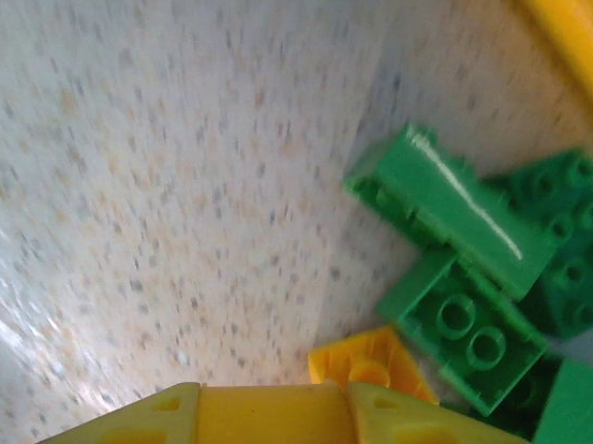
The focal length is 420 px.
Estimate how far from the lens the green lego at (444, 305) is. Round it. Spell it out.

five inches

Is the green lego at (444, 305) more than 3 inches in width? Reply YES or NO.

NO

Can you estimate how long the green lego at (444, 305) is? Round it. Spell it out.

two inches

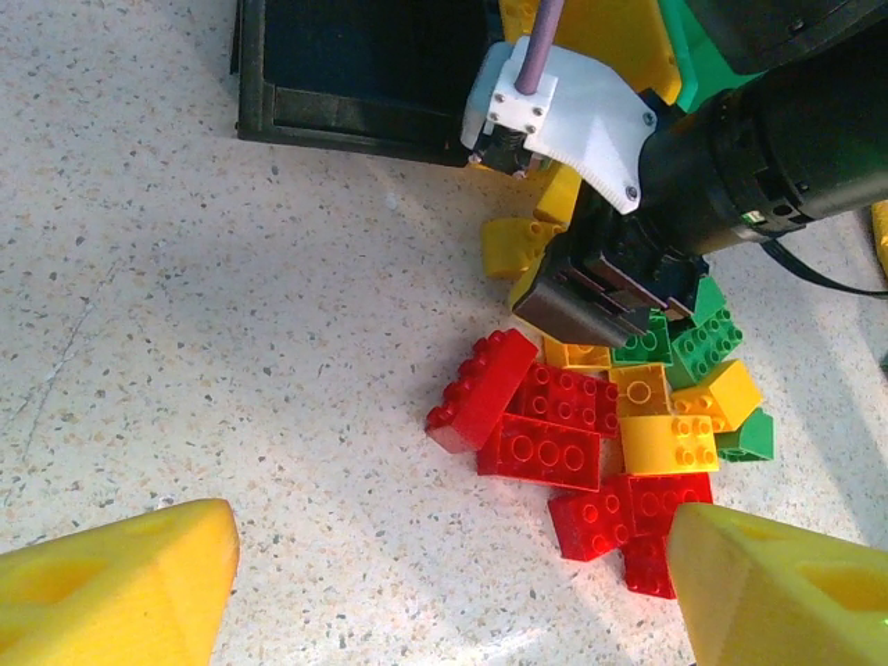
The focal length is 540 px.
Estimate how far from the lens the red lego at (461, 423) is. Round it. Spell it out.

ten inches

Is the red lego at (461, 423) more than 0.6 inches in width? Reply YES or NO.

YES

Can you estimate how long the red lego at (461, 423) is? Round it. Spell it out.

three inches

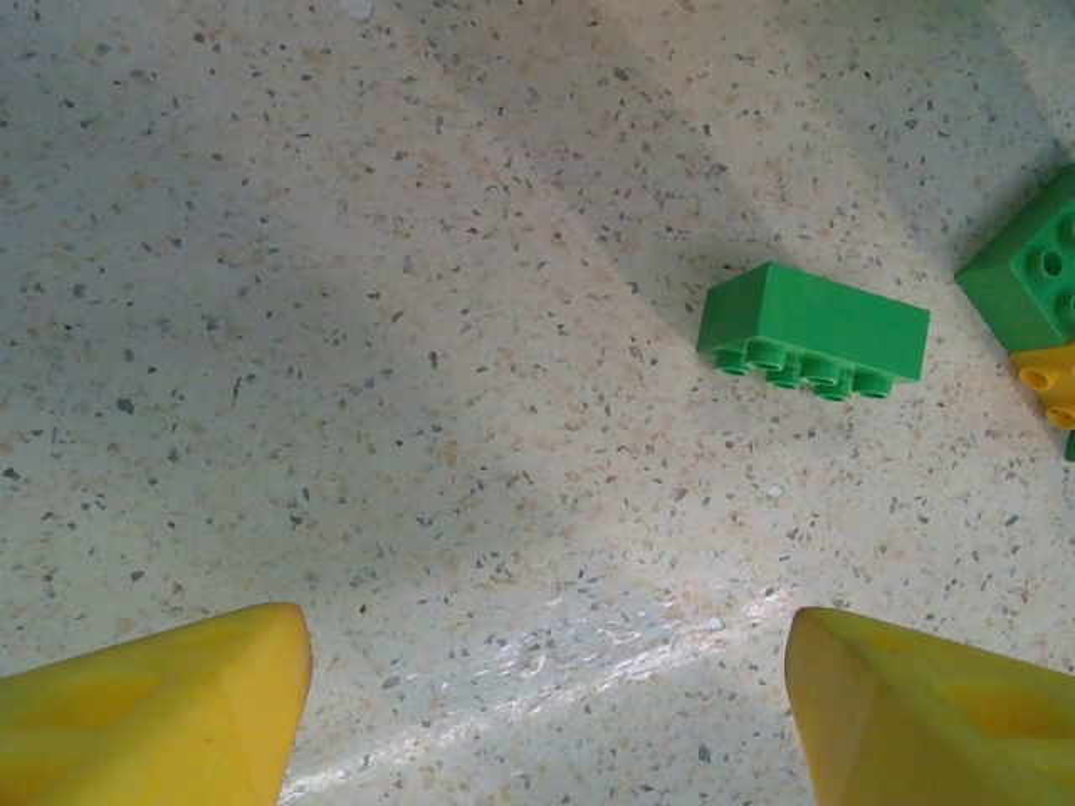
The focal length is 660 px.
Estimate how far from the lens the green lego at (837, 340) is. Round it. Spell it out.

six inches

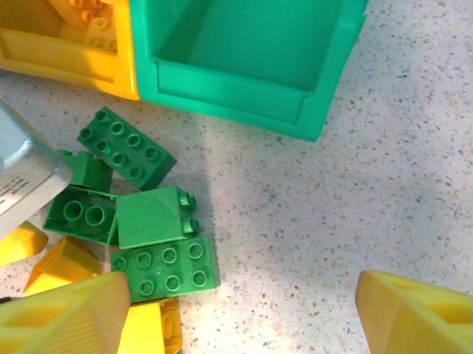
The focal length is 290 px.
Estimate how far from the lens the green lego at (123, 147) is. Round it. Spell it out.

eight inches

